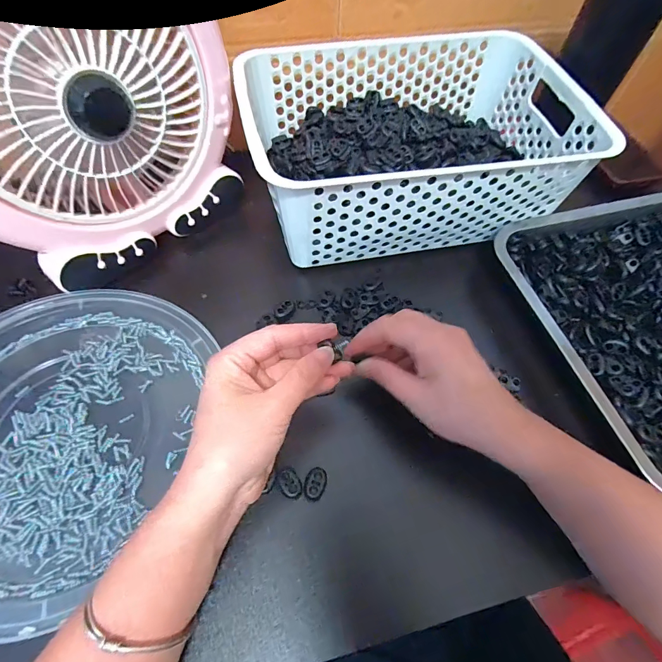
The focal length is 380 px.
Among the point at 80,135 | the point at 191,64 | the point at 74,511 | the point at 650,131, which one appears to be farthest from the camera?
the point at 650,131

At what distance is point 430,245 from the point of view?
38.6 cm

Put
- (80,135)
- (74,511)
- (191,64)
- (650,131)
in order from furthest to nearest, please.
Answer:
1. (650,131)
2. (191,64)
3. (80,135)
4. (74,511)

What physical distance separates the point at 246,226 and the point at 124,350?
0.173 metres

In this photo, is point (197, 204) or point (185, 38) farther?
point (197, 204)

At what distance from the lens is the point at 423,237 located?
0.370 metres

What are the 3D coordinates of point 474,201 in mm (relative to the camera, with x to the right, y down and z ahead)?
(127, -114, 334)

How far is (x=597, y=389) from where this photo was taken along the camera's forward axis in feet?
0.935

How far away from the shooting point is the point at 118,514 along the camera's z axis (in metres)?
0.257

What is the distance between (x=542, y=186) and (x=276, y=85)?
295 millimetres

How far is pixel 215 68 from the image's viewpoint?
34.0 cm

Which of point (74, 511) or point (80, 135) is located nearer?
point (74, 511)

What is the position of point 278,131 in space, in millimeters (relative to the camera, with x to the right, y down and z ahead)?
(-61, -235, 444)

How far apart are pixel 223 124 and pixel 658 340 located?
447mm

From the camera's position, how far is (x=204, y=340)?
319 millimetres

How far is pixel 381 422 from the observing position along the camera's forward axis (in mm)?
349

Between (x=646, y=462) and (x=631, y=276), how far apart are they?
0.651 feet

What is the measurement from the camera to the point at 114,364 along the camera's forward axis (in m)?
0.313

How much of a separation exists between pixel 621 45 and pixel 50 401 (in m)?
0.634

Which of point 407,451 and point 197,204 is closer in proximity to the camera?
point 407,451

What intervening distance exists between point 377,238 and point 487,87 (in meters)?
0.281

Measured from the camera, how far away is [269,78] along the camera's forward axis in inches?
16.03

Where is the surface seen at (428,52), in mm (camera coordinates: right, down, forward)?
(110, -314, 427)
